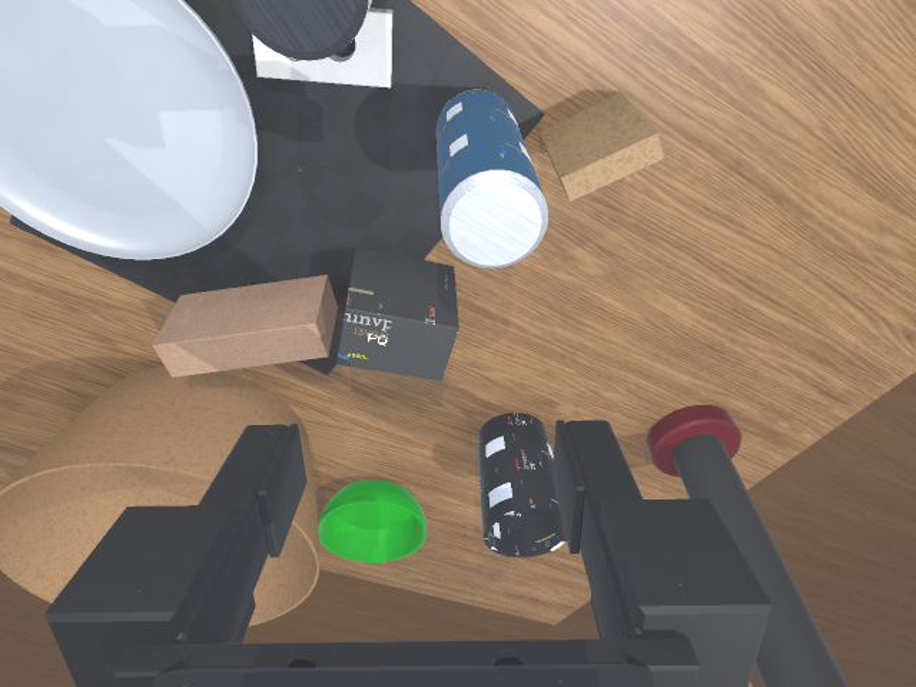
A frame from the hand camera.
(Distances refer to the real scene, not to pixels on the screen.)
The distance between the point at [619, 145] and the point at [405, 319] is 0.168 m.
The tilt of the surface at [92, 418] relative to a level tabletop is 78°.
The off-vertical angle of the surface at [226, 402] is 13°.
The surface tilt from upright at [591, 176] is 90°.
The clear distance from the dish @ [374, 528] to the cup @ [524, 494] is 0.087 m.
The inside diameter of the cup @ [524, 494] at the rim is 0.068 m.
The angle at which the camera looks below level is 50°.
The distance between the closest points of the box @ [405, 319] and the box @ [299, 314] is 0.009 m.
